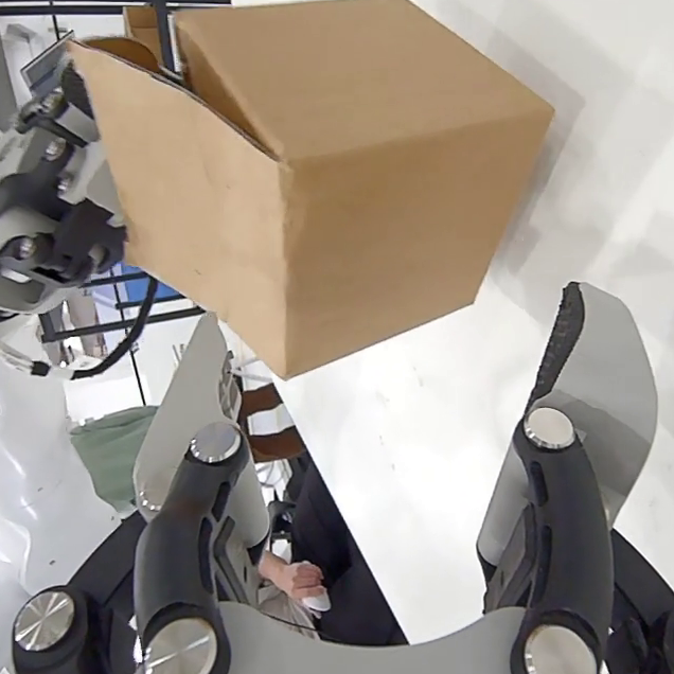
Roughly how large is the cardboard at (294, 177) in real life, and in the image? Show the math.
True span ≈ 13.3 cm
Edge pixels: (129, 223), (551, 108)
Apparent span = √((551 − 129)² + (223 − 108)²) = 437 px
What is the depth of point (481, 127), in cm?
13.0
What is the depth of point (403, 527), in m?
0.358
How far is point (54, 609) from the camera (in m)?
0.070
